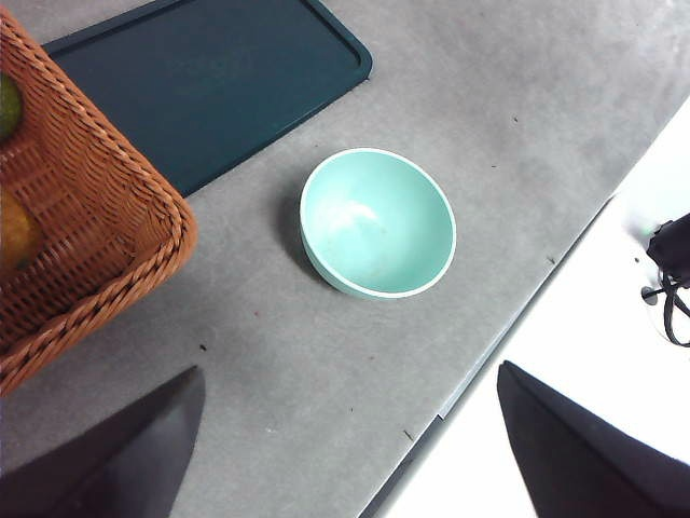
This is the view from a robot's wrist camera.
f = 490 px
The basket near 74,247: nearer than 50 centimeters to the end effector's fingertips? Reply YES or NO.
YES.
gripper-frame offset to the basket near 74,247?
Left: 18.7 centimeters, then down: 3.7 centimeters, then forward: 20.6 centimeters.
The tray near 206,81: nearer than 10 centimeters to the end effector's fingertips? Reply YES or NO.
NO.
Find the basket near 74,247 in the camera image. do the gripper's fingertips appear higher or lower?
Lower.
